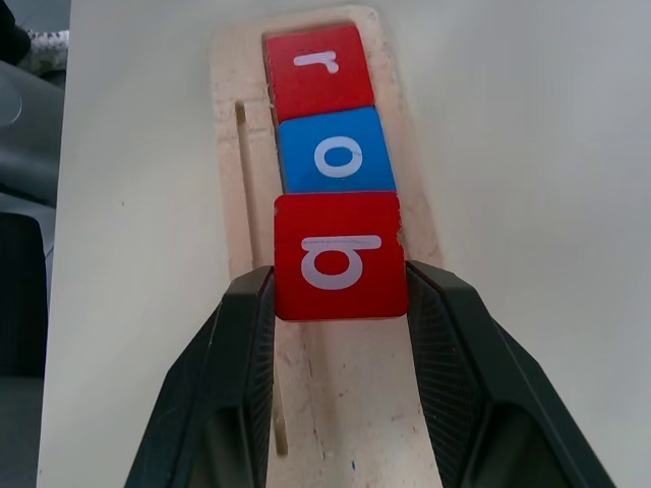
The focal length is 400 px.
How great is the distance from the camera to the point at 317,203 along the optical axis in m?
0.101

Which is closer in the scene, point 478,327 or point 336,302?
point 478,327

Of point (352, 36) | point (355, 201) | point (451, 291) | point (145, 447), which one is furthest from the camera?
point (352, 36)

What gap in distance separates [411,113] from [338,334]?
7.7 centimetres

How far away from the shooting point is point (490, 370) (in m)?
0.060

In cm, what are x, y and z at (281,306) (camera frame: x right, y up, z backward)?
(-0.9, -1.5, -9.5)

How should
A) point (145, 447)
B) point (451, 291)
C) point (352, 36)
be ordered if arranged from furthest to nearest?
point (352, 36) > point (451, 291) > point (145, 447)

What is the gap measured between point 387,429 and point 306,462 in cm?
2.3

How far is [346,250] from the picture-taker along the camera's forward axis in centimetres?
9.7

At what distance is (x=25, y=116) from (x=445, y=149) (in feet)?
1.163

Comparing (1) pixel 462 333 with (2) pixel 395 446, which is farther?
(2) pixel 395 446

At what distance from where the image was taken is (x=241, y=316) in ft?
0.232

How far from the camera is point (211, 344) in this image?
0.066 m

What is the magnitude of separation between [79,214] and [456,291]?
126mm

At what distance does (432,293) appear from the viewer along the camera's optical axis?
0.257 feet

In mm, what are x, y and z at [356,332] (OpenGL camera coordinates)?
(10, -25, -111)

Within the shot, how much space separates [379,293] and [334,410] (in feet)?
0.122

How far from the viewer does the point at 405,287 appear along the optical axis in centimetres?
9.5

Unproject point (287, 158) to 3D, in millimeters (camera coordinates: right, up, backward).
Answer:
(-10, 26, -123)

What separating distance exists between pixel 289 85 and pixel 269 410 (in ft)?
0.323

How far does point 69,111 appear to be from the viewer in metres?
0.150

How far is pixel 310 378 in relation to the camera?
0.362 ft

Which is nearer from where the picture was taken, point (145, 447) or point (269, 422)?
point (145, 447)
